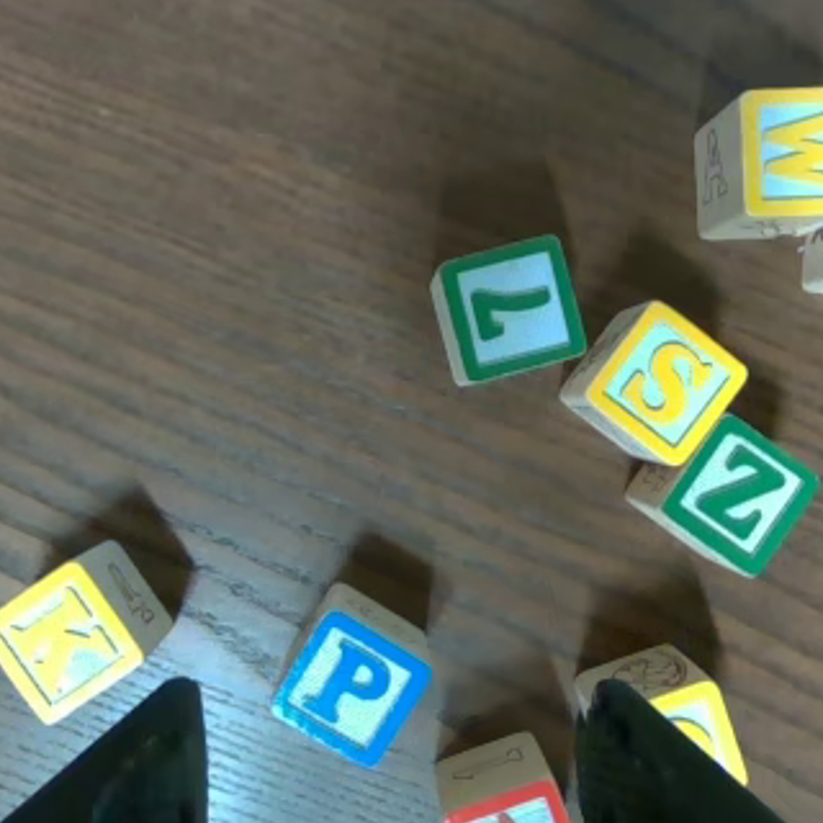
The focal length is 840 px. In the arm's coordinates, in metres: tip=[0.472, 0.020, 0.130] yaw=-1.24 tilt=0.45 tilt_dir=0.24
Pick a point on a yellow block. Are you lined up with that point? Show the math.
Yellow block: pixel (669, 381)
Where the gripper would land: (364, 551)
Offset right in the picture ≈ 0.073 m
Offset up in the picture ≈ 0.046 m
Picture right, in the arm's axes = (cos(yaw), sin(yaw)) = (cos(-1.24), sin(-1.24)) = (0.325, -0.946)
Picture up, in the arm's axes = (-sin(yaw), cos(yaw)) = (0.946, 0.325)
Move = offset right × picture right + offset up × picture up = 0.073 × (0.325, -0.946) + 0.046 × (0.946, 0.325) = (0.067, -0.054) m
New position = tip + move = (0.472, 0.020) + (0.067, -0.054) = (0.539, -0.034) m
Distance to move = √(0.067² + (-0.054)²) = 0.086 m
Lined up (within 0.02 m)? 0.086 ≥ 0.02, so no
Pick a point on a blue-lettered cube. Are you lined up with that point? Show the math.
Blue-lettered cube: pixel (361, 664)
Where the gripper would land: (364, 551)
Offset right in the picture ≈ -0.001 m
Offset up in the picture ≈ -0.023 m
Picture right, in the arm's axes = (cos(yaw), sin(yaw)) = (cos(-1.24), sin(-1.24)) = (0.325, -0.946)
Picture up, in the arm's axes = (-sin(yaw), cos(yaw)) = (0.946, 0.325)
Move = offset right × picture right + offset up × picture up = -0.001 × (0.325, -0.946) + (-0.023) × (0.946, 0.325) = (-0.022, -0.007) m
New position = tip + move = (0.472, 0.020) + (-0.022, -0.007) = (0.450, 0.013) m
Distance to move = √((-0.022)² + (-0.007)²) = 0.023 m
Lined up (within 0.02 m)? 0.023 ≥ 0.02, so no
